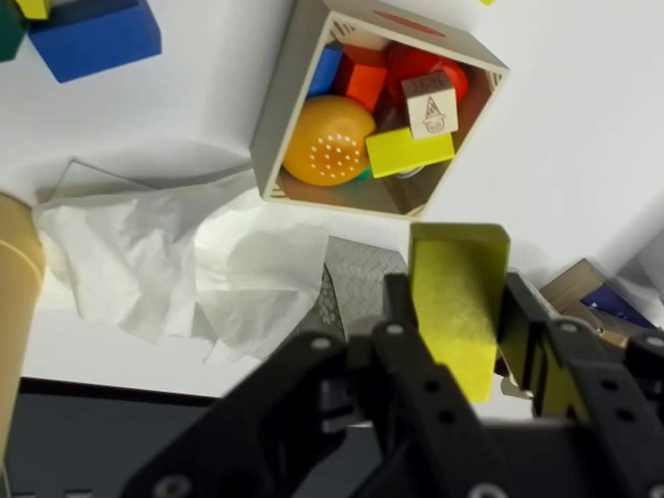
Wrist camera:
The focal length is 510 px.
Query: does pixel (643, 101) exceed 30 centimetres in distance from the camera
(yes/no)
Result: Yes
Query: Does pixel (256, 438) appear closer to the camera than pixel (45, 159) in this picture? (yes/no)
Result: Yes
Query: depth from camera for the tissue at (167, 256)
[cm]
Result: Its depth is about 35.6 centimetres.
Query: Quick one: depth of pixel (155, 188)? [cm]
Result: It's 39.9 centimetres away.
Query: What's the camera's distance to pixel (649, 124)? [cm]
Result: Somewhere near 48.9 centimetres.
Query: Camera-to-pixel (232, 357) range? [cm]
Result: I'd say 57.6 centimetres.
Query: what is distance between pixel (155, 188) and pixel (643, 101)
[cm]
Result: roughly 44.3 centimetres
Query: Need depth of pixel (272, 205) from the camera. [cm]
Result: Close to 42.0 centimetres.
